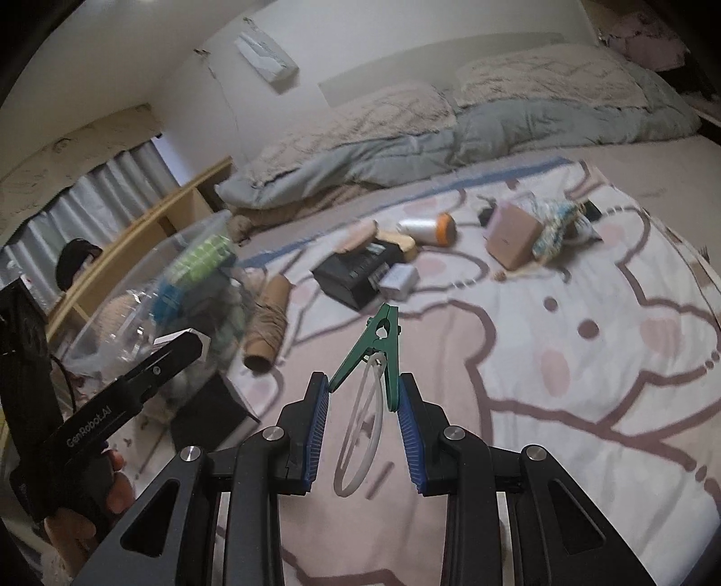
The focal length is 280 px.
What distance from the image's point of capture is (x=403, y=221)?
418 mm

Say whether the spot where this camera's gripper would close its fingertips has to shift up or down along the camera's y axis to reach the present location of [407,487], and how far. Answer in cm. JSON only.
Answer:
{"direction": "down", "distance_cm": 9.9}

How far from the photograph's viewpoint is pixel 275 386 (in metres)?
0.336

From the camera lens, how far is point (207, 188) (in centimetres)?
114.2

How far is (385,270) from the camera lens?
37.1 centimetres

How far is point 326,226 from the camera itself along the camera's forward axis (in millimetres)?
691

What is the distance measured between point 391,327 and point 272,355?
0.279 m

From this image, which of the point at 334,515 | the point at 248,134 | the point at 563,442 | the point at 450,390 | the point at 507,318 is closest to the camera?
the point at 563,442

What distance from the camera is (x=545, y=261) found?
263 mm

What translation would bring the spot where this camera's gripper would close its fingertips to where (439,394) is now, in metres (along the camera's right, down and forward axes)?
(0.067, 0.038, 0.103)

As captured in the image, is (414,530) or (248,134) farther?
(248,134)

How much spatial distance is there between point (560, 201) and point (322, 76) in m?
1.115

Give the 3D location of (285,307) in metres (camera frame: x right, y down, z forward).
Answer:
(-0.131, -0.006, 0.463)

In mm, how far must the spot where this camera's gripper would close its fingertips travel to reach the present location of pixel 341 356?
198

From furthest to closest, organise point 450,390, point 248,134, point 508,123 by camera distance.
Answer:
point 248,134
point 508,123
point 450,390

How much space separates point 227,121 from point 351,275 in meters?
1.240

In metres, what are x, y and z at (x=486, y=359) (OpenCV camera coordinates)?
(0.115, 0.045, 0.238)

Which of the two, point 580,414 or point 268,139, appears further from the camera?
point 268,139

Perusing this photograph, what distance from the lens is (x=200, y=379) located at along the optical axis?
14.27 inches

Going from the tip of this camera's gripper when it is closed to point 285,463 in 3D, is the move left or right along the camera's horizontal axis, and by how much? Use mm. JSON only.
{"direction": "left", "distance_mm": 23}

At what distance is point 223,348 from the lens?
43.8 cm

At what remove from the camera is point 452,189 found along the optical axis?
1.521ft

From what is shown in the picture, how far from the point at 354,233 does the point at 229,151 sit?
1171mm

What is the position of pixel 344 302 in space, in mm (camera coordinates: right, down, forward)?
(-25, -11, 398)

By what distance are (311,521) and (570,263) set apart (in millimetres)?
386

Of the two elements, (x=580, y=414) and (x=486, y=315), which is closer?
(x=580, y=414)

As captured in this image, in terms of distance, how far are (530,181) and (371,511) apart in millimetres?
523
